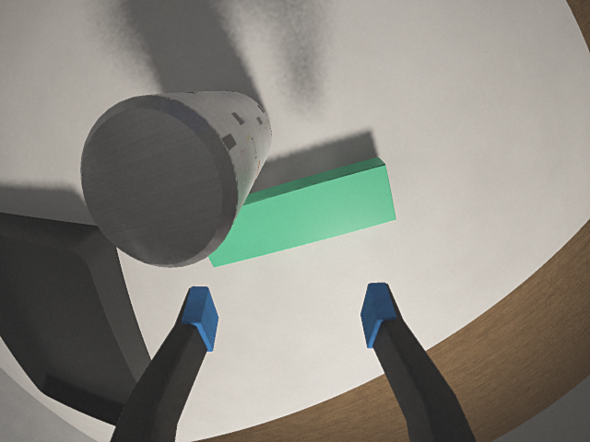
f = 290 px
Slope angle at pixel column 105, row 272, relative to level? Approx. 90°
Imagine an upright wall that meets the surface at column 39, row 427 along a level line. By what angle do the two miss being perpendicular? Approx. 90°
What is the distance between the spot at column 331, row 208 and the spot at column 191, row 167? Approx. 0.13 meters
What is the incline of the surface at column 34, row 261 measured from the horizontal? Approx. 0°
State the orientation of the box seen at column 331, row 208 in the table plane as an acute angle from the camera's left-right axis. Approx. 18°
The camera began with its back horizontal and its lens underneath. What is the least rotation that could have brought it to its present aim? Approx. 25°
